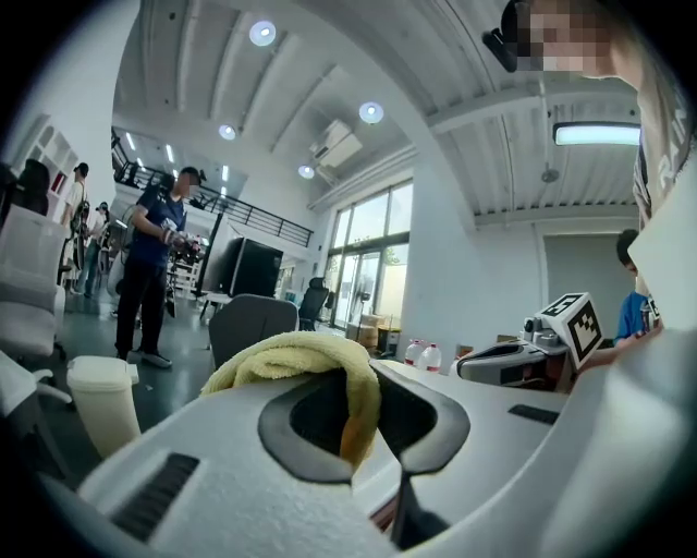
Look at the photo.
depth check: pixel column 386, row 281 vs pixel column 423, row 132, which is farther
pixel column 386, row 281
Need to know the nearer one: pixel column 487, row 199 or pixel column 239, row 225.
pixel column 487, row 199
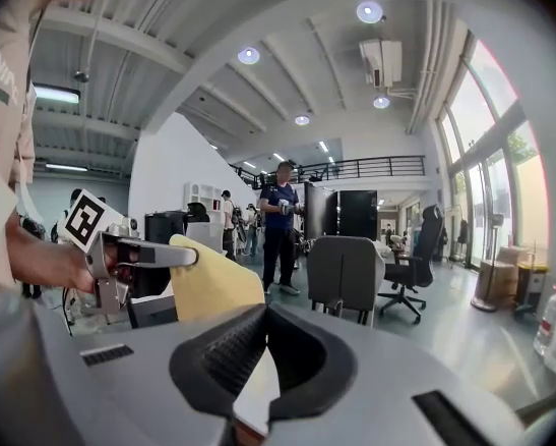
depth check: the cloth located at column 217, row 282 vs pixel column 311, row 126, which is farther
pixel column 311, row 126
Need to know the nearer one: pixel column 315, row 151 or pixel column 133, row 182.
pixel column 133, row 182
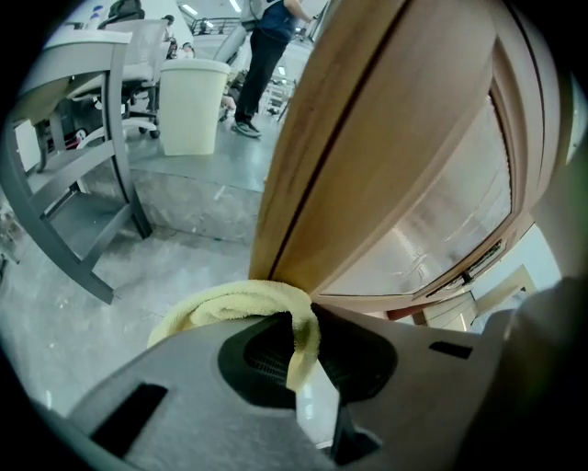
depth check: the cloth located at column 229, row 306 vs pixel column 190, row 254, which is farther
pixel column 190, row 254
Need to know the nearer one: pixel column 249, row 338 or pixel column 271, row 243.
pixel column 249, row 338
